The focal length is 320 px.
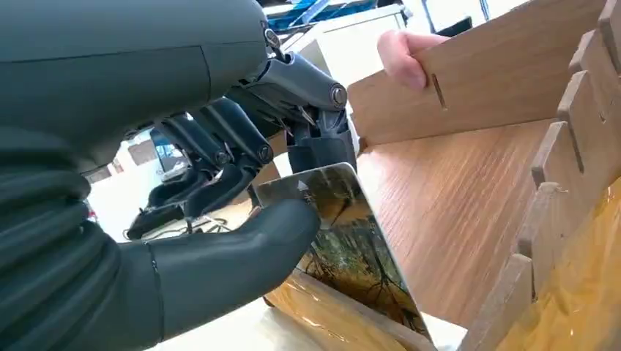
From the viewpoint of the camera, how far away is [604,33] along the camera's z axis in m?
0.120

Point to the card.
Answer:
[352, 252]

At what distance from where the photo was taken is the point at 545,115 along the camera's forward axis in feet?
0.591

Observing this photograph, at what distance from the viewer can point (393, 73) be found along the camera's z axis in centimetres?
23.3

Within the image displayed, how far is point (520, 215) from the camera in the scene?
14.9 cm
